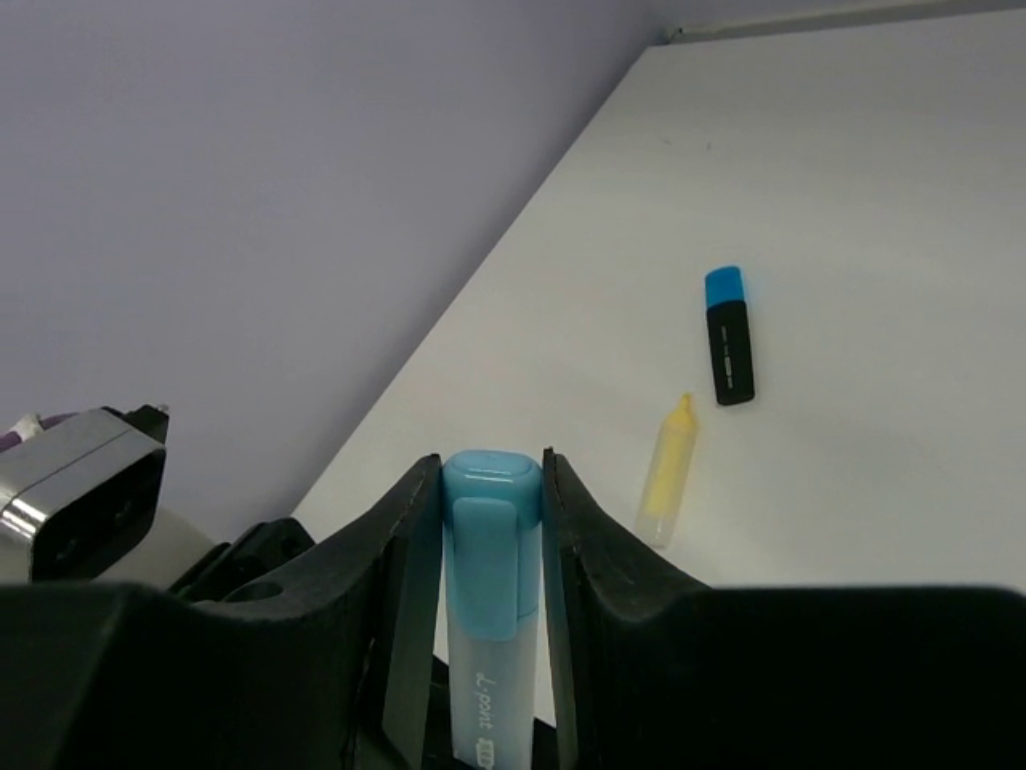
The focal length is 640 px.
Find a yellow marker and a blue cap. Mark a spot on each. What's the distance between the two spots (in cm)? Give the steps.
Yellow marker: at (670, 457), depth ≈ 39.6 cm
Blue cap: at (492, 488), depth ≈ 13.4 cm
Offset in the image plane ≈ 10.4 cm
Depth offset = 39.6 − 13.4 = 26.2 cm
Distance = √(offset in the image plane² + depth offset²) = √(10.4² + 26.2²) = 28.2 cm
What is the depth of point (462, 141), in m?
0.621
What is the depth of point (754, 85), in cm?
55.0
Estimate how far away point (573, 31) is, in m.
0.643
